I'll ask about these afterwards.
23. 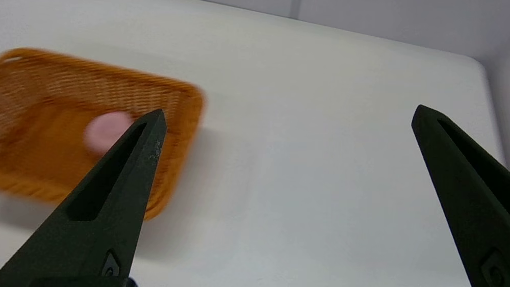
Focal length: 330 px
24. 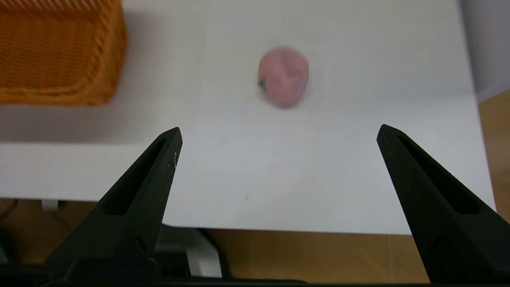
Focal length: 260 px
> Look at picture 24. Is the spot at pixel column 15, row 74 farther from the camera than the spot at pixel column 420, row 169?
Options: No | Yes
Yes
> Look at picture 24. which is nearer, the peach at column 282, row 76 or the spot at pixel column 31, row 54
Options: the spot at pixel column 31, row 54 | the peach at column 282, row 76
the peach at column 282, row 76
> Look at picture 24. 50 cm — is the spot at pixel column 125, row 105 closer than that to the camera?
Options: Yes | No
Yes
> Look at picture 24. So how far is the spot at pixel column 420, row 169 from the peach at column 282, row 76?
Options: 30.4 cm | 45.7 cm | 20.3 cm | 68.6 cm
20.3 cm
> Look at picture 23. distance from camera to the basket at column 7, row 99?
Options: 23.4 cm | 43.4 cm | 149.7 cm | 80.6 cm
43.4 cm
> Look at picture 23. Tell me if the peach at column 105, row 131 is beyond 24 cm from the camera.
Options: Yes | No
Yes
